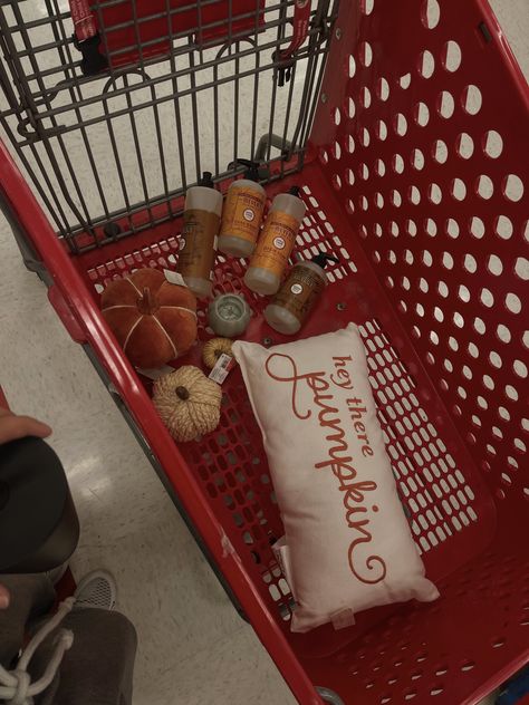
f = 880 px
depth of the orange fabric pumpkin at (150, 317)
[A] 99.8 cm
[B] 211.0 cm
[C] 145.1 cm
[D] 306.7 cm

[C] 145.1 cm

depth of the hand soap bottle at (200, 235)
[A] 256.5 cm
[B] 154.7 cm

[B] 154.7 cm

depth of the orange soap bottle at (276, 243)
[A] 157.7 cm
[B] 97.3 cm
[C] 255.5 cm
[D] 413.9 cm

[A] 157.7 cm

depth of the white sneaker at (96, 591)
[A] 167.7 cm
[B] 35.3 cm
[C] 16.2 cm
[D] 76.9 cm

[A] 167.7 cm

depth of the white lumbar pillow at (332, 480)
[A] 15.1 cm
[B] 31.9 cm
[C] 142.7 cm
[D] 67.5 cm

[C] 142.7 cm

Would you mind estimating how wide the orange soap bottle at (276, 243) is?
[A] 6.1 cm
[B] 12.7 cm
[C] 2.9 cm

[A] 6.1 cm

